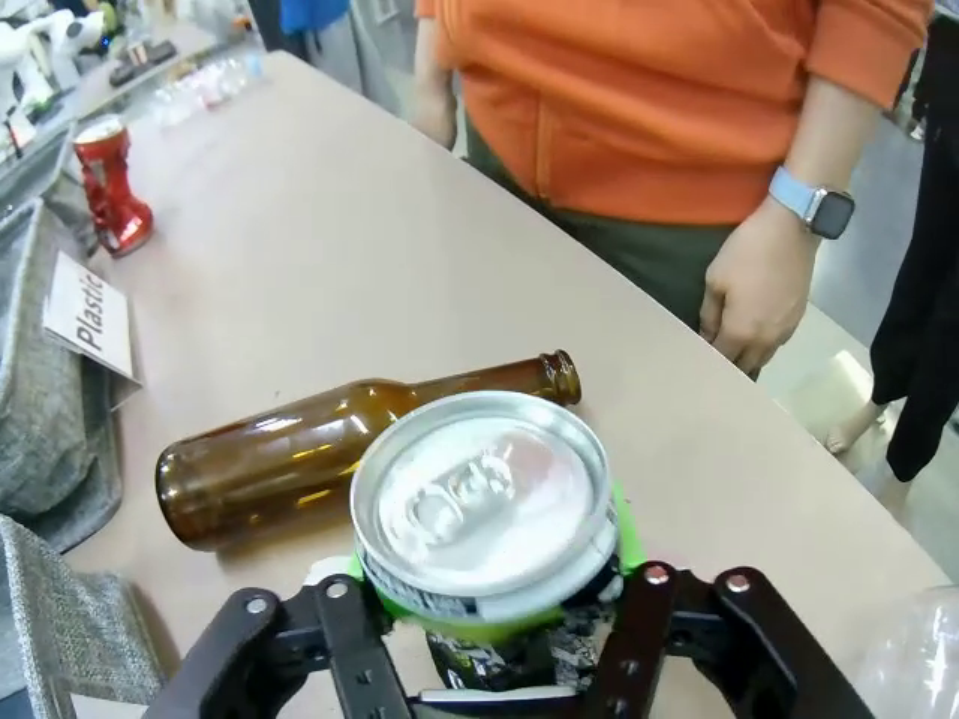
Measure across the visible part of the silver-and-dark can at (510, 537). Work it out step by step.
Physical size ~ 5.4 cm
Edge pixels: (359, 560), (616, 522)
Apparent size = sqrt((616 - 359)**2 + (560 - 522)**2) = 260 px
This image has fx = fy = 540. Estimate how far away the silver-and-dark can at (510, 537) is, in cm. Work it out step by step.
Depth = focal length * physical size / apparent size = 540 * 5.4 / 260 = 11.2 cm
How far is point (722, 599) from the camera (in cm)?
9.0
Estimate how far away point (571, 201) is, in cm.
40.6
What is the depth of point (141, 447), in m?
0.288
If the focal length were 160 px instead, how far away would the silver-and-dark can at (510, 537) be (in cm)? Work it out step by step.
Depth = focal length * physical size / apparent size = 160 * 5.4 / 260 = 3.3 cm
